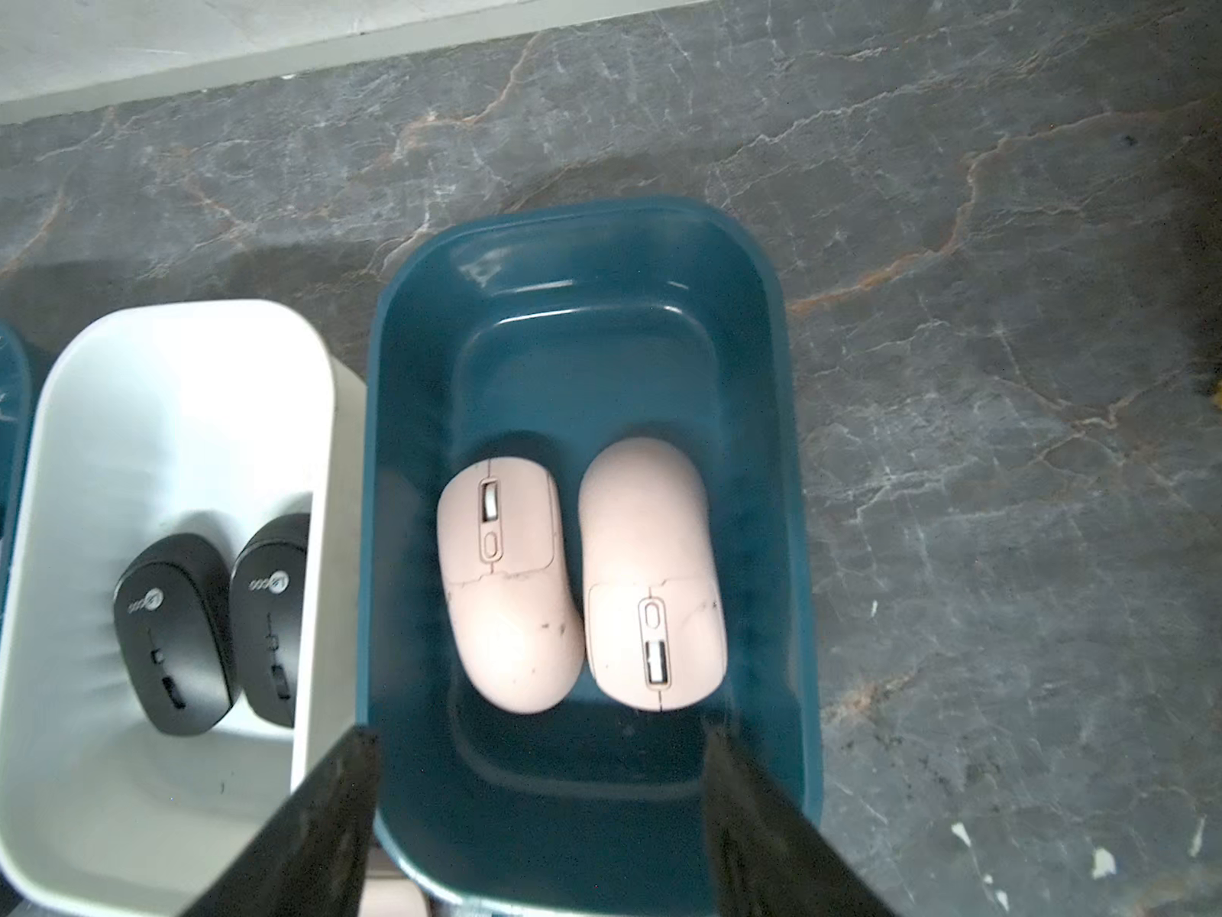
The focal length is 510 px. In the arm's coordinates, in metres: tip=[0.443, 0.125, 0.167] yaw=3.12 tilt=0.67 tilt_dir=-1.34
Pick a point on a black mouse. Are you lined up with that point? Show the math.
Black mouse: pixel (172, 594)
Going straight down, the gripper lands at: (605, 646)
Offset right in the picture ≈ -0.218 m
Offset up in the picture ≈ 0.015 m
Picture right, in the arm's axes = (cos(yaw), sin(yaw)) = (cos(3.12), sin(3.12)) = (-1.000, 0.022)
Picture up, in the arm's axes = (-sin(yaw), cos(yaw)) = (-0.022, -1.000)
Move = offset right × picture right + offset up × picture up = -0.218 × (-1.000, 0.022) + 0.015 × (-0.022, -1.000) = (0.218, -0.020) m
Target = tip + move = (0.443, 0.125) + (0.218, -0.020) = (0.661, 0.105) m
Length of the move = √(0.218² + (-0.020)²) = 0.219 m
Lined up (within 0.02 m)? 0.219 ≥ 0.02, so no
